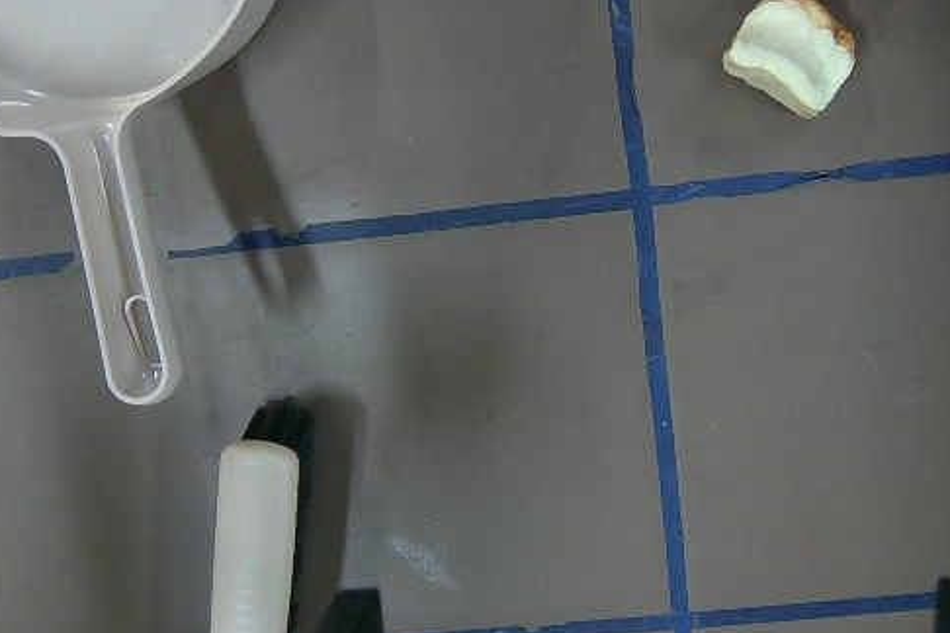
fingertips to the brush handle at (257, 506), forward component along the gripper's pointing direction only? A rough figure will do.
Roughly 0.27 metres.

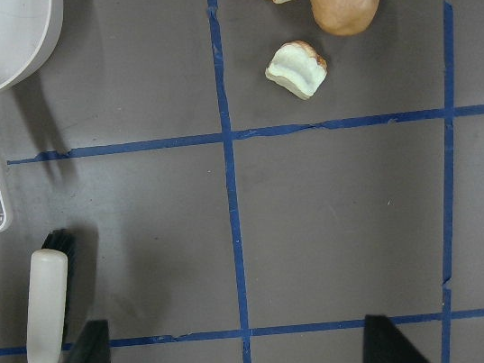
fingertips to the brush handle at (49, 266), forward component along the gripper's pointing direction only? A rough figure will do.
Roughly 0.27 metres.

